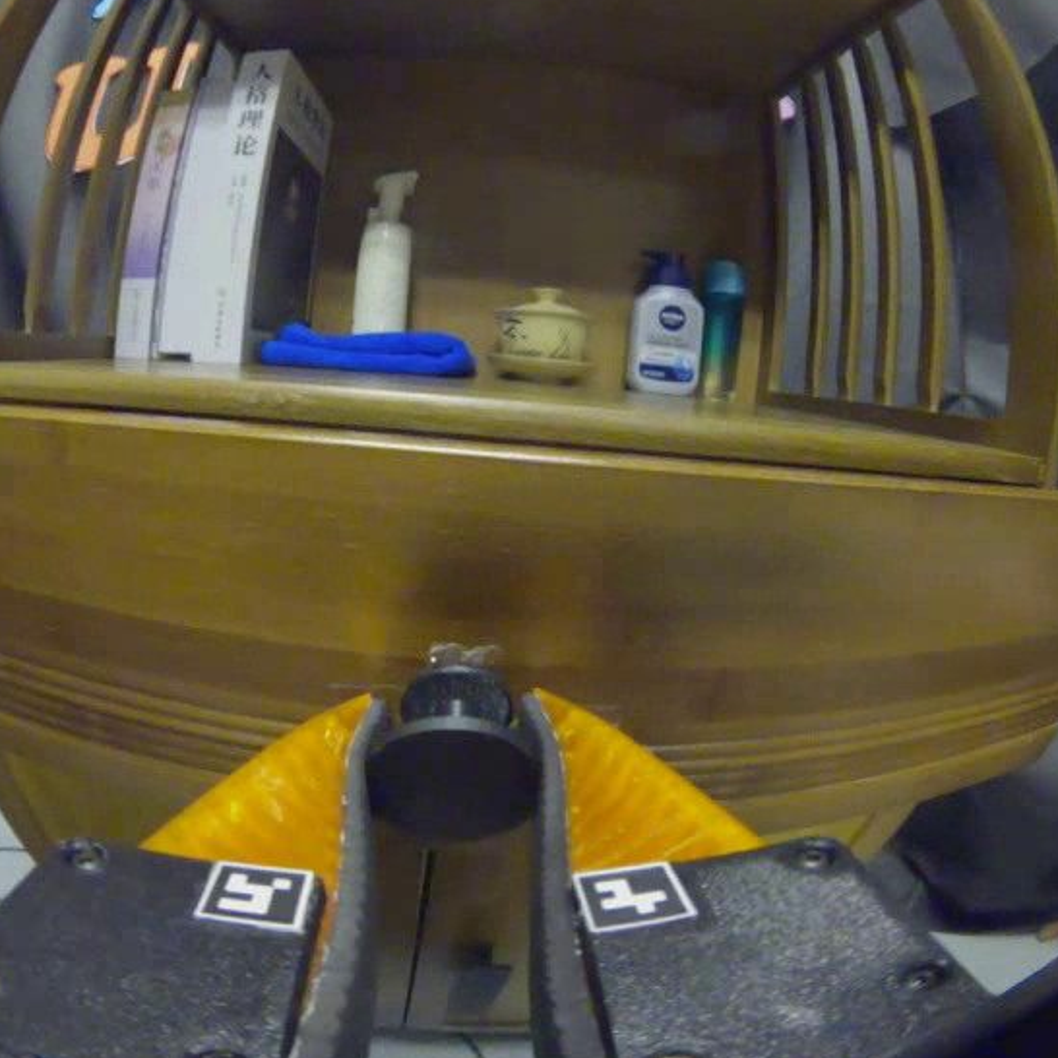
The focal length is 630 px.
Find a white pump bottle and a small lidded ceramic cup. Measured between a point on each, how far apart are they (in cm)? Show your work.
White pump bottle: pixel (380, 256), depth ≈ 48.8 cm
Small lidded ceramic cup: pixel (543, 336), depth ≈ 46.2 cm
Difference across the image ≈ 15.4 cm
Depth difference = 48.8 - 46.2 = 2.6 cm
Total distance = √(difference across the image² + depth difference²) = √(15.4² + 2.6²) = 15.6 cm
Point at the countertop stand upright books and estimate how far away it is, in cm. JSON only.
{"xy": [225, 208], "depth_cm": 36.9}
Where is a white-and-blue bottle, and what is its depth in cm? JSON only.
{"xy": [665, 324], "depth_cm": 50.2}
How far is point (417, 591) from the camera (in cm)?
15.0
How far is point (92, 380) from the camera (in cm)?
19.8
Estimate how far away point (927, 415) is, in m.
0.294
